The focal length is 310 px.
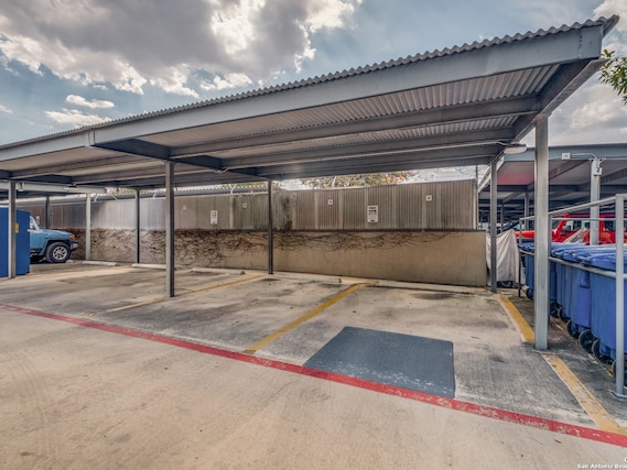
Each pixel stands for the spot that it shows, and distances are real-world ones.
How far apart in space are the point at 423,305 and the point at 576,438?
12.7 ft

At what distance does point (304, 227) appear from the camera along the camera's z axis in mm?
9905

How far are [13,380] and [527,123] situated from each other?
6.77 metres

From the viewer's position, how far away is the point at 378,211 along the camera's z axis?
8.96 meters

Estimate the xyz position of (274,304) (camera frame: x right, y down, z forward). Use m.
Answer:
(-0.74, 1.34, 6.00)

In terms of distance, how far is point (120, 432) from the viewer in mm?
2229

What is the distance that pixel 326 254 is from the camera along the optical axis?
31.4 ft

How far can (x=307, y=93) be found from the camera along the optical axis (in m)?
3.90

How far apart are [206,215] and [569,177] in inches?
504

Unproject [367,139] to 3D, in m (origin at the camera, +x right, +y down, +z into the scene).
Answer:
(1.04, -1.83, 5.88)

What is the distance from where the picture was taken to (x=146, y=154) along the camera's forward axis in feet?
20.6

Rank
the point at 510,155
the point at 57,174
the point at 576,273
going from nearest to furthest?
the point at 576,273 < the point at 510,155 < the point at 57,174

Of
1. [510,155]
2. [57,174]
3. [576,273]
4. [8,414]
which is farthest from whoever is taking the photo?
[57,174]

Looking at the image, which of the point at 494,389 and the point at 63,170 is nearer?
the point at 494,389

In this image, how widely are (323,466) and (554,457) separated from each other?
148 centimetres

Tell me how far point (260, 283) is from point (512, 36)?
7089 mm

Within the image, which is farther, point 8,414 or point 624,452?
point 8,414

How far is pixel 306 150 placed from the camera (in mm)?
6616

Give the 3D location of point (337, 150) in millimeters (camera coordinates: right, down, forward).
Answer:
(513, -1771, 6437)

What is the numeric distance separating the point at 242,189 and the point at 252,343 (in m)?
8.22

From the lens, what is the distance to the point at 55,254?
1267 centimetres

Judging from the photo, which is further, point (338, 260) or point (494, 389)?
point (338, 260)

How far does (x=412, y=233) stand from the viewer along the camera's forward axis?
8.53 meters
